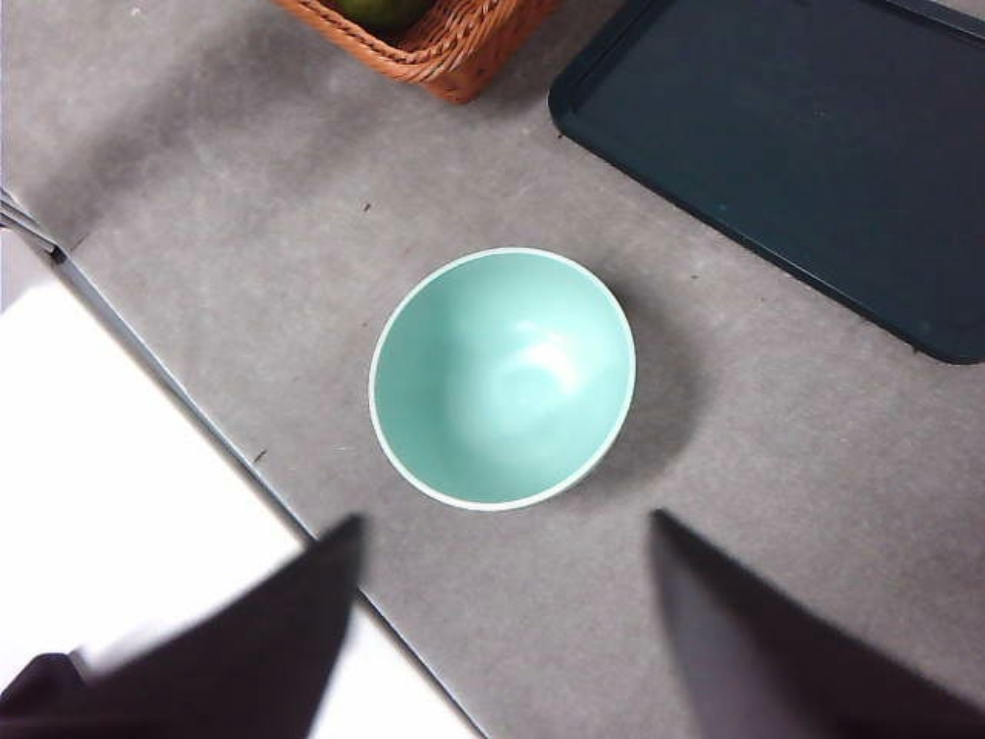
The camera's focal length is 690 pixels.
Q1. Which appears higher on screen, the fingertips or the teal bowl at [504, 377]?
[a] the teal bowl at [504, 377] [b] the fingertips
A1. a

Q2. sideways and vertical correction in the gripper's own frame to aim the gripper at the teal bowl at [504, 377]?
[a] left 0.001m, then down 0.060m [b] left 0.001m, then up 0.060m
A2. a

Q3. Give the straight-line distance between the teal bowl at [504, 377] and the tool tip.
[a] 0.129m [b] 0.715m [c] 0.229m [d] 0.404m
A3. c

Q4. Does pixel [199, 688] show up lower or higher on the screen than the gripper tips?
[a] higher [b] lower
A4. b

